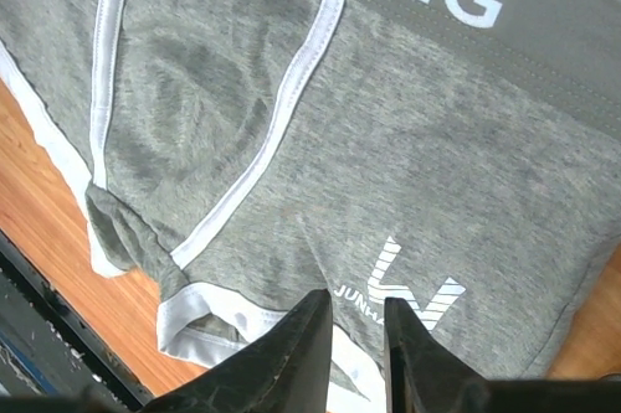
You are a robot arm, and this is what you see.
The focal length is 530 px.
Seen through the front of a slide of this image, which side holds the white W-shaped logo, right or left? right
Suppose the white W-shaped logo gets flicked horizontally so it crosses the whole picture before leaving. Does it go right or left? left
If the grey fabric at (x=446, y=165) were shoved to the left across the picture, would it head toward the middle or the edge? the middle
